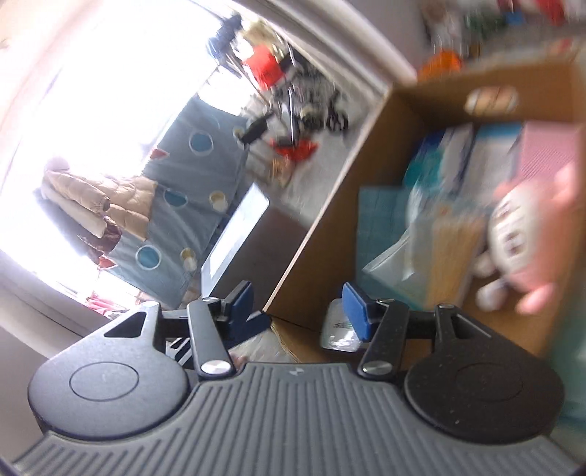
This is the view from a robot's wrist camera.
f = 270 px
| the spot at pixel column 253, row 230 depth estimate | 46.2 inches |
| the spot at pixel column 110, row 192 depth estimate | 62.1 inches |
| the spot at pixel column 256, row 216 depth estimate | 47.0 inches |
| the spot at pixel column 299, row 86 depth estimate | 73.3 inches |
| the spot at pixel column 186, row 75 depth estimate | 89.2 inches |
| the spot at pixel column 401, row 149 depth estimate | 15.5 inches |
